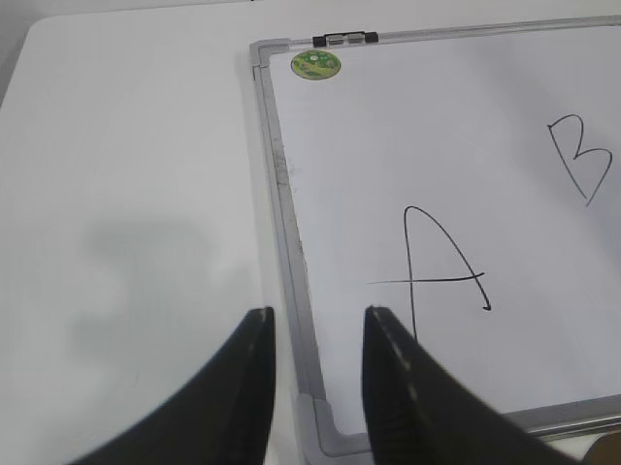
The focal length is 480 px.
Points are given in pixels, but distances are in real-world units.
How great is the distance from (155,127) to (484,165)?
32.8cm

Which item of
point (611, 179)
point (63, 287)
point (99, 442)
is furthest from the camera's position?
point (611, 179)

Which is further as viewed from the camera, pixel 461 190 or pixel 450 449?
pixel 461 190

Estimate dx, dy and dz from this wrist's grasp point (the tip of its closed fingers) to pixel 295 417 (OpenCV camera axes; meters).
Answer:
(-0.012, 0.095, 0.191)

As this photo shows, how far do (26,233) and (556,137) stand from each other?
0.505 metres

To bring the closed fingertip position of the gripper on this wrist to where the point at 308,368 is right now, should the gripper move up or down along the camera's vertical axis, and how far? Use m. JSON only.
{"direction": "down", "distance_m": 0.069}

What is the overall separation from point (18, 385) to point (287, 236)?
21.4 cm

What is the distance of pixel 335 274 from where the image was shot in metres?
0.378

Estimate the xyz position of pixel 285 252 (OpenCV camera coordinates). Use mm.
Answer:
(-20, 29, 391)

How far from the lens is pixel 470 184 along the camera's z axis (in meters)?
0.446

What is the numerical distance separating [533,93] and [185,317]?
0.444 metres

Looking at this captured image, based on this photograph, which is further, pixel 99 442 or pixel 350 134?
pixel 350 134

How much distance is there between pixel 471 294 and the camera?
37.1 cm

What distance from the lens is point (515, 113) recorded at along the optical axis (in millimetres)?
516

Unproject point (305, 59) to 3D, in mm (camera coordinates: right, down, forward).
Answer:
(-6, -188, 572)

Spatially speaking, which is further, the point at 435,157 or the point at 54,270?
the point at 435,157

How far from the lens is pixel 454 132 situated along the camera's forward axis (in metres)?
0.493

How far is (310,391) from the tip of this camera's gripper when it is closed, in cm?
21.3

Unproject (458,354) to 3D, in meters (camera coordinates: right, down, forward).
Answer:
(0.105, 0.097, 0.339)

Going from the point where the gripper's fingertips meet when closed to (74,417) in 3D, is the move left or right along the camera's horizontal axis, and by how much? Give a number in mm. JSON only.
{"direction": "left", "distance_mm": 153}

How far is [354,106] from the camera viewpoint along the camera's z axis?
516 millimetres

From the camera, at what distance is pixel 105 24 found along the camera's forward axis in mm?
605

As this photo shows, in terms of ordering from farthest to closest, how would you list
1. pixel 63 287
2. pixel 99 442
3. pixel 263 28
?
pixel 263 28 > pixel 63 287 > pixel 99 442

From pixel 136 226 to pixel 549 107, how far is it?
444 millimetres

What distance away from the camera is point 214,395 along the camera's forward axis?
78 mm

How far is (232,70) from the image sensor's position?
553mm
